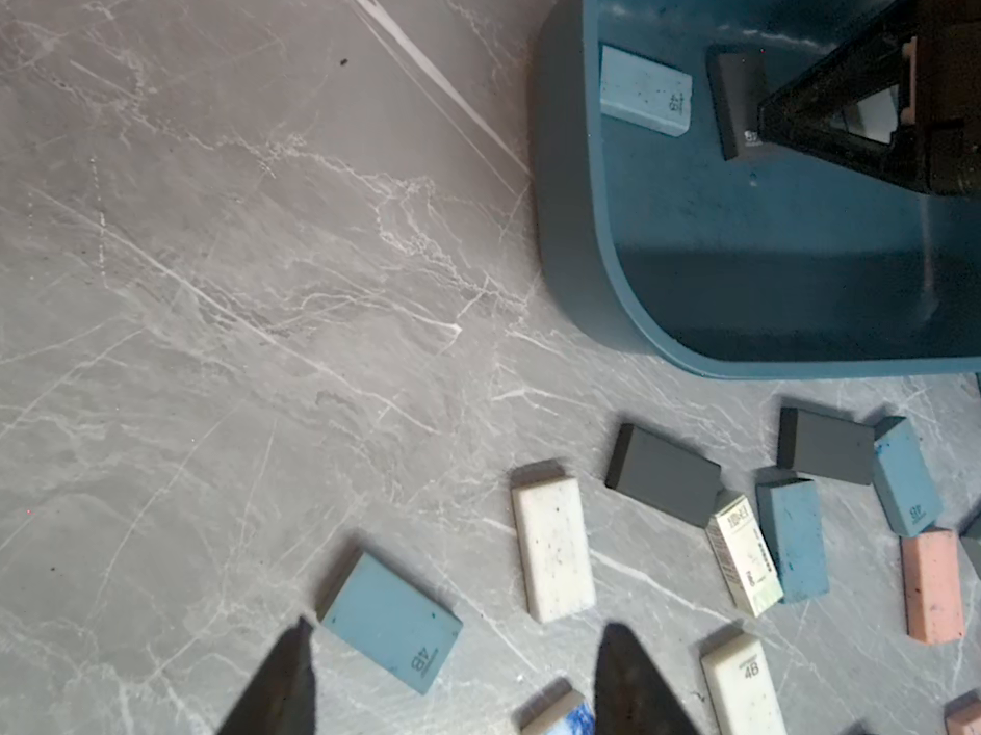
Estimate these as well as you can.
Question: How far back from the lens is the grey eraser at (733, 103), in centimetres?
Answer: 30.8 centimetres

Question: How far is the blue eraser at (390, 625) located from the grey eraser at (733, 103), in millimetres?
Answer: 242 millimetres

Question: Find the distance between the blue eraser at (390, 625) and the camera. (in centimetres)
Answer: 23.2 centimetres

